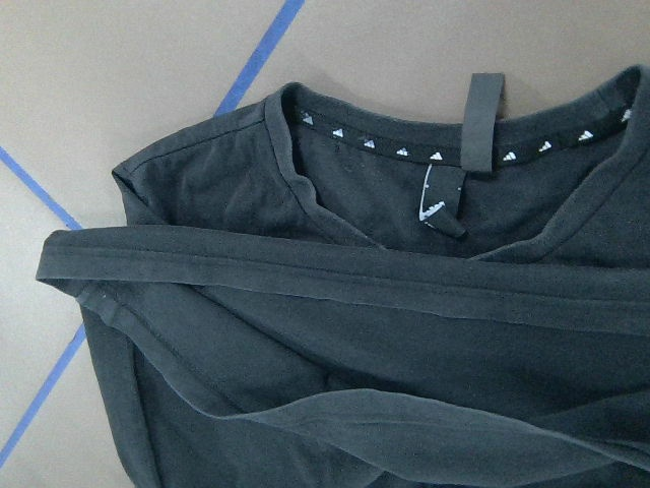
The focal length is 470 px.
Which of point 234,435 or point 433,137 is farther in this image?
point 234,435

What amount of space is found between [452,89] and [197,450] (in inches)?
12.18

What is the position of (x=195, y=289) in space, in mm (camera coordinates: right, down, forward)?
(-88, 31, 316)

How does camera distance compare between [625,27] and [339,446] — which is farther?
[339,446]

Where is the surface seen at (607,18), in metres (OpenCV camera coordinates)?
(0.136, -0.108, 0.226)

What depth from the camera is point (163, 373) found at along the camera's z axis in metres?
0.33

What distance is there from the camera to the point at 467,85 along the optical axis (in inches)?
10.02

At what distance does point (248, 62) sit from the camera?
29.4cm

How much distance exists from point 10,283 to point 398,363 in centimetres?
36.3

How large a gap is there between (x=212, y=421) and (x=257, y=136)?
0.21 m

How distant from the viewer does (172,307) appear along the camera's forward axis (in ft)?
1.05

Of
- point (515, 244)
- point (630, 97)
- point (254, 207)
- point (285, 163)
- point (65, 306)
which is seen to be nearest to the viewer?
point (630, 97)

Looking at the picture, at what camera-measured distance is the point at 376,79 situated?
0.887ft

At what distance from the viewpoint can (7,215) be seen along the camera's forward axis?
0.41 m

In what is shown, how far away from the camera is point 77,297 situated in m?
0.34

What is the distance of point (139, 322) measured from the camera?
0.33 meters

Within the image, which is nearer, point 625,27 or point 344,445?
point 625,27

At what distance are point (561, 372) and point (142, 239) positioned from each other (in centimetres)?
26.4

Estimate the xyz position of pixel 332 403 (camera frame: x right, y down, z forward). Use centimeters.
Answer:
(0.4, 9.4, 27.6)

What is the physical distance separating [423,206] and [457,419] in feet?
0.38

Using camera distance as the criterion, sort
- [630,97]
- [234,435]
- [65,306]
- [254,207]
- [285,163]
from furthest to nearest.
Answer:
[65,306]
[234,435]
[254,207]
[285,163]
[630,97]

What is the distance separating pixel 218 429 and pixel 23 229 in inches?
9.51

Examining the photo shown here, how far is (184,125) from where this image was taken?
320 millimetres
